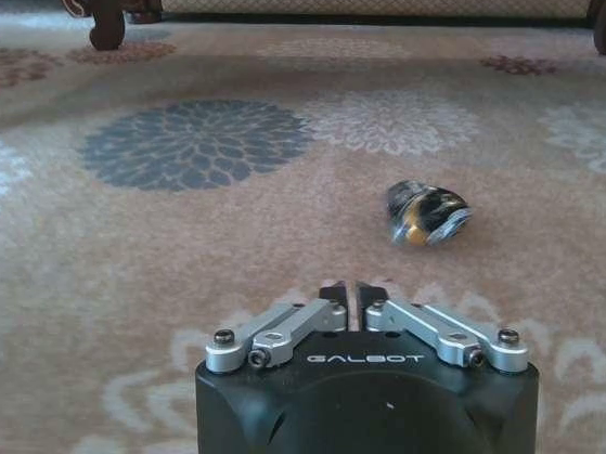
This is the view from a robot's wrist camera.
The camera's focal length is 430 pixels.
Input: i wonder if the trash is wider than 2 inches
Output: Yes.
Input: Report the depth value at the trash. Tell me briefly.
Output: I'd say 17.4 inches.
